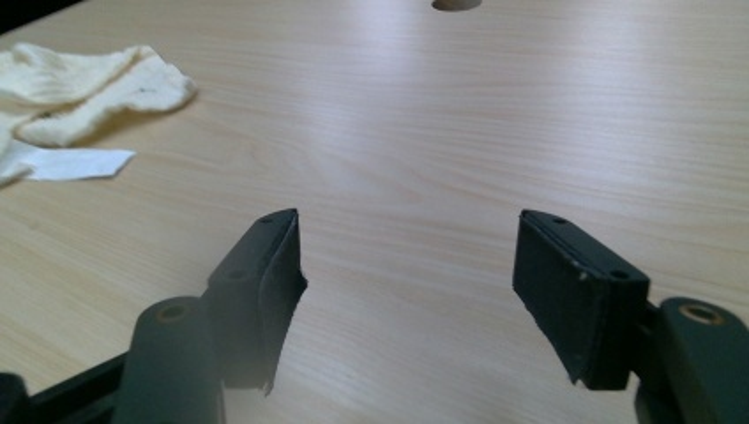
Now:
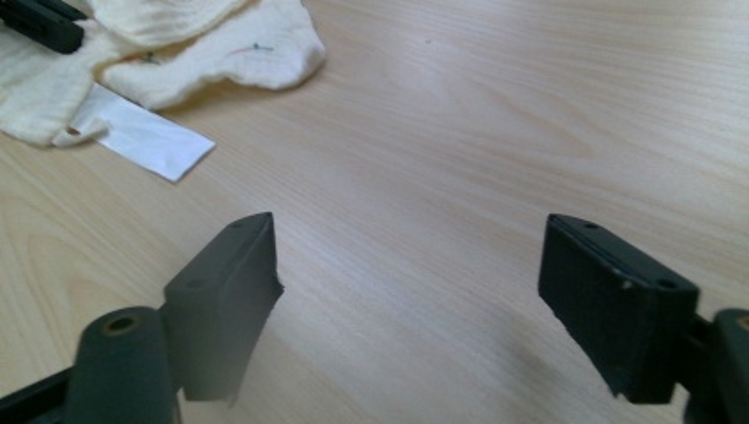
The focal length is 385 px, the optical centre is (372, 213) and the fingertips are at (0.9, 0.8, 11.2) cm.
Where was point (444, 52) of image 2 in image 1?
[300, 132]
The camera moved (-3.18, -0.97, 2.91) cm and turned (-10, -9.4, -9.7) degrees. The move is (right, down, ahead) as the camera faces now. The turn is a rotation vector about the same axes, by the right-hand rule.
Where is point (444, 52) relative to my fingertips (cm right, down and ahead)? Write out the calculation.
Same point in image 1: (300, 132)
Lens distortion: small
Without the rotation = (300, 132) rotated by (10, 9.4, 9.7) degrees = (383, 54)
Shift in x = 383 - 444 = -61 px
Pixels from centre = 383 - 372 = 11 px
Depth = (focal length * move right - pixels from centre * move ahead) / shift = (385 * (-3.18) - 11 * 2.91) / (-61) = (-1224.3 - 32.01) / (-61) = -1256.31 / (-61) = 20.6 cm
Right of the camera = (x - centre x) * depth / focal length = (444 - 372) * 20.6 / 385 = 3.9 cm
Down from the camera = (y - centre y) * depth / focal length = (52 - 213) * 20.6 / 385 = -8.6 cm
From the fingertips = (right, down, depth) - fingertips = (3.9, -8.6, 20.6) - (0.9, 0.8, 11.2) = (3.0, -9.4, 9.4) cm
Is that point where the fingertips would close? no
